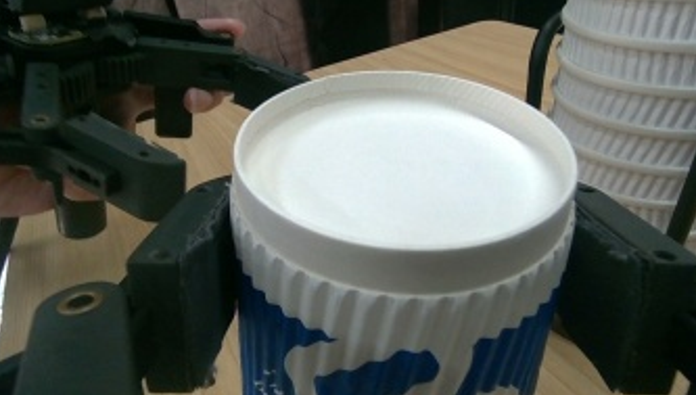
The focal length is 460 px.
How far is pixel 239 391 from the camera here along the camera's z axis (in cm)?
20.3

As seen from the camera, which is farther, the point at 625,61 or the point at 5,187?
the point at 5,187

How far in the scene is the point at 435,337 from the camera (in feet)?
0.210

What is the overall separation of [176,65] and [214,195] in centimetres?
13.5

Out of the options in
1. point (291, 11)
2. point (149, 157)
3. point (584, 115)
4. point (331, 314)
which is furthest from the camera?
point (291, 11)

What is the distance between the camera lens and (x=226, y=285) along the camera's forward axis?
0.081 m

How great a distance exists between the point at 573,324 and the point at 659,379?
1.5 centimetres

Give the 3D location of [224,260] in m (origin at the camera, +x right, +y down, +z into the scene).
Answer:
(-0.022, 0.011, 0.080)

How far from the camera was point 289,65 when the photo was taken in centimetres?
129.5

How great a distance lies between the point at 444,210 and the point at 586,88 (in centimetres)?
12.6

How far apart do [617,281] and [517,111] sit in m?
0.034

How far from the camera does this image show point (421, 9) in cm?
139.5

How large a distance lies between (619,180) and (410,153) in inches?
4.87

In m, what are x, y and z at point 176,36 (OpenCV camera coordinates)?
(-0.083, -0.078, 0.216)

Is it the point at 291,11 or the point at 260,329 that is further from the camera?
the point at 291,11

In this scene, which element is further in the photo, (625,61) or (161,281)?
(625,61)

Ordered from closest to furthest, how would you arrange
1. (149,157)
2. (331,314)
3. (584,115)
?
(331,314), (149,157), (584,115)

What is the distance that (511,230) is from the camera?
0.062m

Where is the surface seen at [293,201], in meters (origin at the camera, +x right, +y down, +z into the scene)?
(-0.008, 0.001, 0.069)

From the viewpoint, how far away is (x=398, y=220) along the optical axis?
0.067m

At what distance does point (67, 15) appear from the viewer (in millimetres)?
183

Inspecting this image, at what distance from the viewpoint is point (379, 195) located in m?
0.071

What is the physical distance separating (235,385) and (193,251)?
6.23 inches
